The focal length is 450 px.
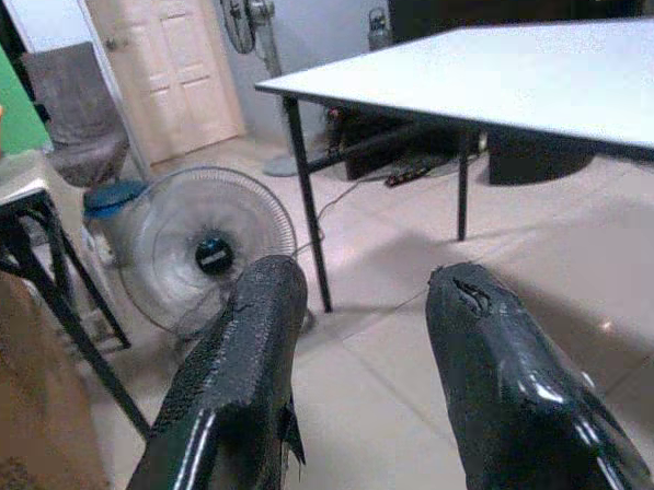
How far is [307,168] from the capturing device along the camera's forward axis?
1.069 m

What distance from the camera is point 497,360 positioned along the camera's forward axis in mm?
65

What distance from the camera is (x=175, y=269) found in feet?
3.593

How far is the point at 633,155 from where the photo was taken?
1.302ft

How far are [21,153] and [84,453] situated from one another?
0.623 meters

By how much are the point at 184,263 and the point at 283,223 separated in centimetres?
26.8

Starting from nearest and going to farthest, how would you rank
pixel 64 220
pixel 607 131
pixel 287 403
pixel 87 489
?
1. pixel 287 403
2. pixel 607 131
3. pixel 64 220
4. pixel 87 489

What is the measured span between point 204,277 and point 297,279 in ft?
3.428

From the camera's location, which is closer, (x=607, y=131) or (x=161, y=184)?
(x=607, y=131)

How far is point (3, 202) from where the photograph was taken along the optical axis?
0.568 meters

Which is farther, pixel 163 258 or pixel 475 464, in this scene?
pixel 163 258

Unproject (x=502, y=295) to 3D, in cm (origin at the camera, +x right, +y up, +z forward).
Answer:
(3.0, -0.9, 7.5)

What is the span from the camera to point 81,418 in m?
1.013

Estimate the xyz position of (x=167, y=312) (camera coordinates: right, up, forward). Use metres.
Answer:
(-0.413, -0.175, 1.140)

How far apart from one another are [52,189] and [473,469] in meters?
0.751

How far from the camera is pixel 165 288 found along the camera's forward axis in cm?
110.3

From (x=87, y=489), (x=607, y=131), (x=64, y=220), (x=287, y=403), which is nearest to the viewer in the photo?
(x=287, y=403)

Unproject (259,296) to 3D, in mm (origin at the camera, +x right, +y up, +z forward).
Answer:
(-12, -9, 78)

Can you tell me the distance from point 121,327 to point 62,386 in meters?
0.350

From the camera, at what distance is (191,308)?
1.159 m

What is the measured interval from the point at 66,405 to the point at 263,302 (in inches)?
42.75

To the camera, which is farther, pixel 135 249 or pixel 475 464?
pixel 135 249

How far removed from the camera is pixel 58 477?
2.756ft
